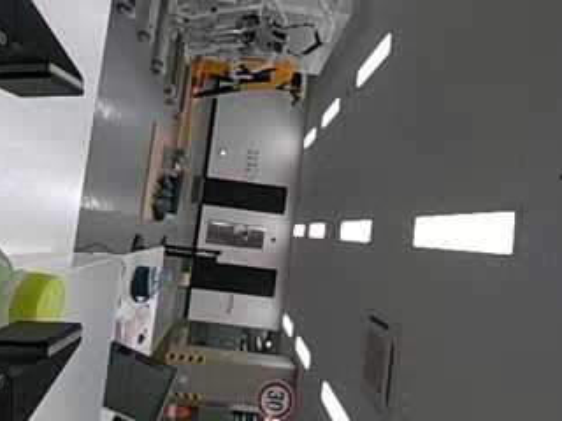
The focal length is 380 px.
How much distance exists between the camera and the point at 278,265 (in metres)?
8.418

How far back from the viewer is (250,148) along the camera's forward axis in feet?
26.083

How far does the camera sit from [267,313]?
8.342 metres

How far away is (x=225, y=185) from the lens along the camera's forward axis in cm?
767.1

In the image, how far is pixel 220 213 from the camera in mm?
7731

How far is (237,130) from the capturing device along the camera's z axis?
785.1 cm

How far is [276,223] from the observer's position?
8367 millimetres
